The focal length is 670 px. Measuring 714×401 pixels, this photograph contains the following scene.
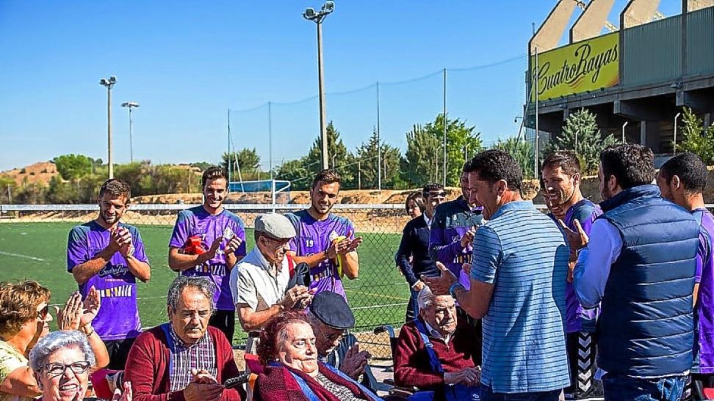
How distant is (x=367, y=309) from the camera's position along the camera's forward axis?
9266 millimetres

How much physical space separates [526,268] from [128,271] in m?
2.62

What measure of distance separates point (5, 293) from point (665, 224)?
288cm

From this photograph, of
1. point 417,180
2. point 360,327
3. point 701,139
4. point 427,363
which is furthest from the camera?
point 417,180

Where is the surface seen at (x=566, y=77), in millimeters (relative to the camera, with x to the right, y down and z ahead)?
(10339, -6089, 32938)

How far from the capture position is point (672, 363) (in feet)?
9.29

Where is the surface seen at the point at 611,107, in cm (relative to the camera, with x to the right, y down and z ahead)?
(1223, -446, 3203)

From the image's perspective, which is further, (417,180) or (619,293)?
(417,180)

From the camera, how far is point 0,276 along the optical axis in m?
15.0

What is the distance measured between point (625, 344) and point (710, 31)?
27.7 metres

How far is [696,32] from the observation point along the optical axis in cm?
2691

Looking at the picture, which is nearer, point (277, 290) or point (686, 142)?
point (277, 290)

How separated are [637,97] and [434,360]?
28.6m

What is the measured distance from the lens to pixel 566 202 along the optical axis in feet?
13.0

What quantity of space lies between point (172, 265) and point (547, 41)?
34375mm

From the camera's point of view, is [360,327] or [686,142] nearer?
[360,327]

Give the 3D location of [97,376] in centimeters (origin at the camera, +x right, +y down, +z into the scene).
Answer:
(-127, 86, 325)

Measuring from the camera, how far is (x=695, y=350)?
128 inches

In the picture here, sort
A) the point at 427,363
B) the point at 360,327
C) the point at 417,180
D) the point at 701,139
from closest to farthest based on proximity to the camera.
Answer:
the point at 427,363 → the point at 360,327 → the point at 701,139 → the point at 417,180

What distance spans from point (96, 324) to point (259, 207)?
3.22 m

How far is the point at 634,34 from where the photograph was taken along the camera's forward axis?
2938 centimetres

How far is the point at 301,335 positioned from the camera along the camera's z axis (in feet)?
9.84

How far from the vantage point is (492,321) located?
283 centimetres
